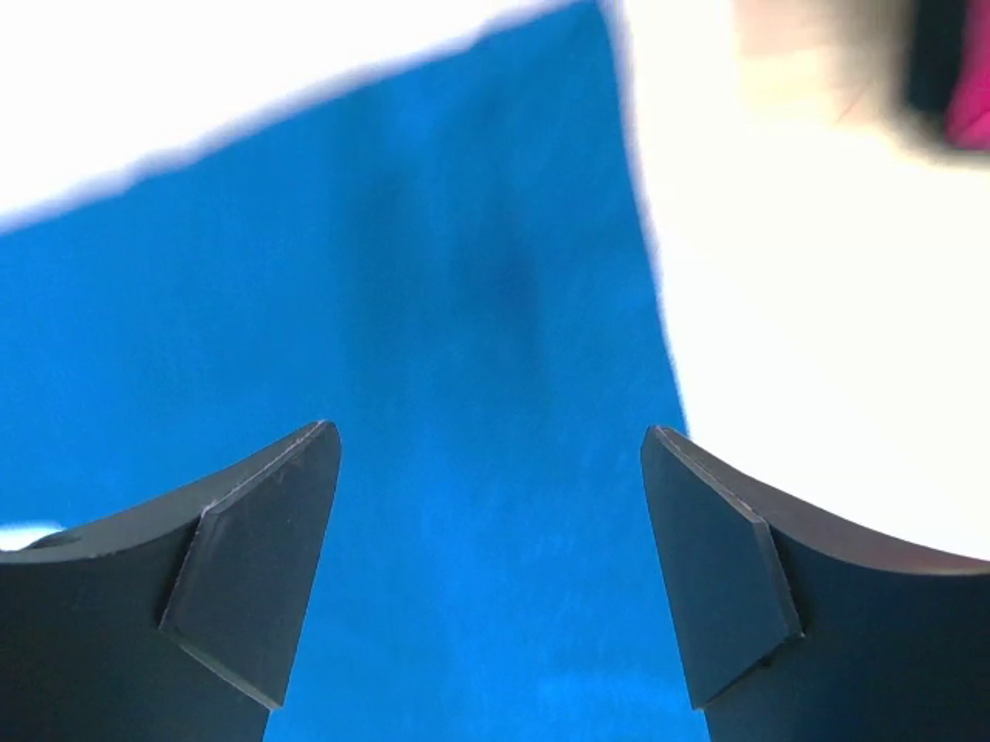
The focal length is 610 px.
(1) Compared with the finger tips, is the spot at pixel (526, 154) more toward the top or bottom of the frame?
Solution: The spot at pixel (526, 154) is nearer the top of the frame than the finger tips.
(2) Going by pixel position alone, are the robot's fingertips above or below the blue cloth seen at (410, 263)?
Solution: In the picture, the robot's fingertips are below the blue cloth seen at (410, 263).
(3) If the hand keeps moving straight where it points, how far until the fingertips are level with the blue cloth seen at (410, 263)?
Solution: Something like 103 millimetres.
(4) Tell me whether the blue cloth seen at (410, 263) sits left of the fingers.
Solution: yep
